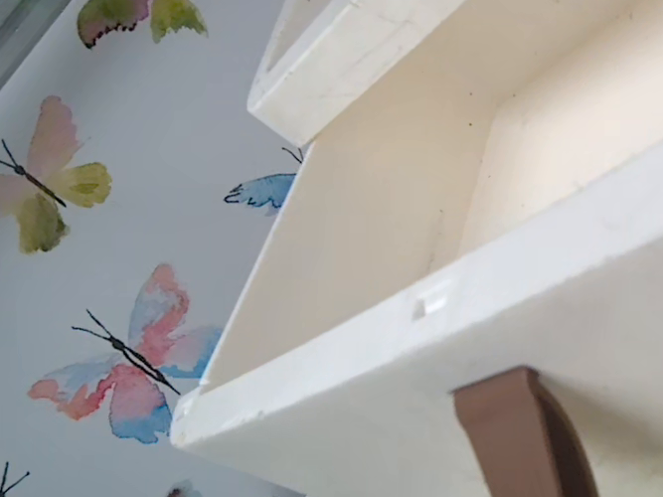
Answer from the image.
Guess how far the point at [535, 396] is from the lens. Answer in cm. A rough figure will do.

About 9 cm

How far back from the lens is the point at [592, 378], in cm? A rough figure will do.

About 9 cm

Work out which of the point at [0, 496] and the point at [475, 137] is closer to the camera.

The point at [475, 137]

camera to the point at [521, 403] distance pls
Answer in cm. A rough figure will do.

About 10 cm

